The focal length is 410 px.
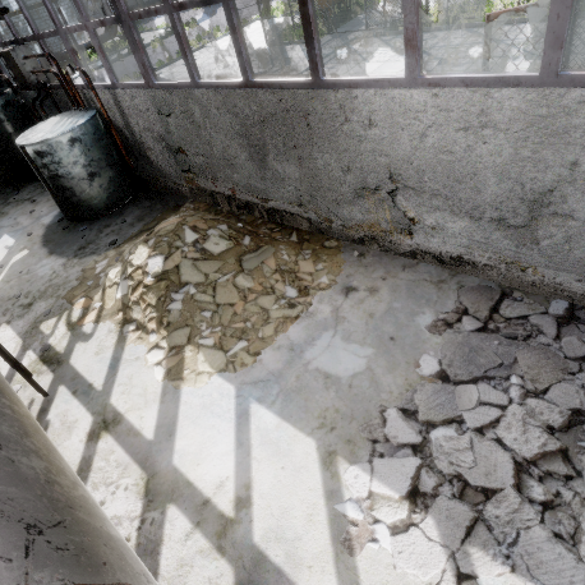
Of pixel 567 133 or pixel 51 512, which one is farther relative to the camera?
pixel 567 133

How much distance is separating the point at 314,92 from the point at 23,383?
244 inches

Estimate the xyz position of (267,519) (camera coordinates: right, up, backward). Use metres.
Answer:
(-0.27, -2.22, -4.24)

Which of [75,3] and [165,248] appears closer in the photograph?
[165,248]

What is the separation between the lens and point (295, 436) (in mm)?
4783

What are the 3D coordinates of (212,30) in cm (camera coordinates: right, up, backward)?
(-567, 1860, -2709)

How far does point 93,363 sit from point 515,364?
225 inches

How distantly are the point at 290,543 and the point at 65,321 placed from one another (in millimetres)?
5396

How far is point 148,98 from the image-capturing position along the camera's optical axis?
772 cm

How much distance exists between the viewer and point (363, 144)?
18.0 feet

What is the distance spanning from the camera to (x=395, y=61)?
13.4 meters

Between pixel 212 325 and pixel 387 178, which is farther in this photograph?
pixel 212 325

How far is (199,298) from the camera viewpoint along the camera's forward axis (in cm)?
628

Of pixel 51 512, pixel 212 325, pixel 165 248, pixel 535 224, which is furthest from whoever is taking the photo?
pixel 165 248

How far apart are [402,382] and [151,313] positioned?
12.7ft

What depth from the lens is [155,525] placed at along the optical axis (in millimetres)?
4379

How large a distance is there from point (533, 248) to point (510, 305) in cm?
78

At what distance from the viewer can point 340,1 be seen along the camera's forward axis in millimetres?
20284

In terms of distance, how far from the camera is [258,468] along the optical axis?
4.61m

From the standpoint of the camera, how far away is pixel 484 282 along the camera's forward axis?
582cm

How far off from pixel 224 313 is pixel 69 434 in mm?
2622

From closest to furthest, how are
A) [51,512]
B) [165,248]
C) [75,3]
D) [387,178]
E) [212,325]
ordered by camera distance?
[51,512] < [387,178] < [212,325] < [165,248] < [75,3]

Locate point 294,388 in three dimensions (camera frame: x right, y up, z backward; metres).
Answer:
(0.00, -1.17, -5.22)
